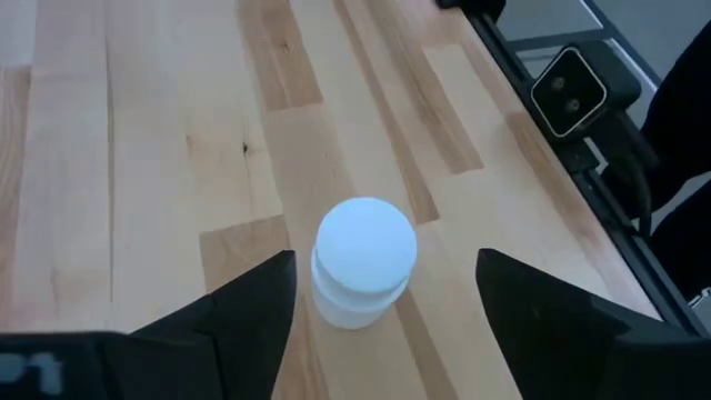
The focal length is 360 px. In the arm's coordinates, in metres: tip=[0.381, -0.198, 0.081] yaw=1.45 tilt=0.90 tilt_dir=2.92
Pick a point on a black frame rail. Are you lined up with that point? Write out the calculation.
Black frame rail: pixel (674, 310)
Where the gripper would land if lowered vertically: (383, 280)
Offset right in the image: about 0.180 m
Offset up in the image: about 0.013 m, ignoring height (the point only appears below the landing spot because of the viewpoint)
Image right, in the arm's axes = (cos(yaw), sin(yaw)) = (cos(1.45), sin(1.45)) = (0.121, 0.993)
Image up, in the arm's axes = (-sin(yaw), cos(yaw)) = (-0.993, 0.121)
Move = offset right * image right + offset up * image up = 0.180 * (0.121, 0.993) + 0.013 * (-0.993, 0.121) = (0.009, 0.180) m
New position = tip + move = (0.381, -0.198) + (0.009, 0.180) = (0.390, -0.018) m
Length of the move = sqrt(0.009^2 + 0.180^2) = 0.180 m
Lined up (within 0.02 m)? 0.180 >= 0.02, so no
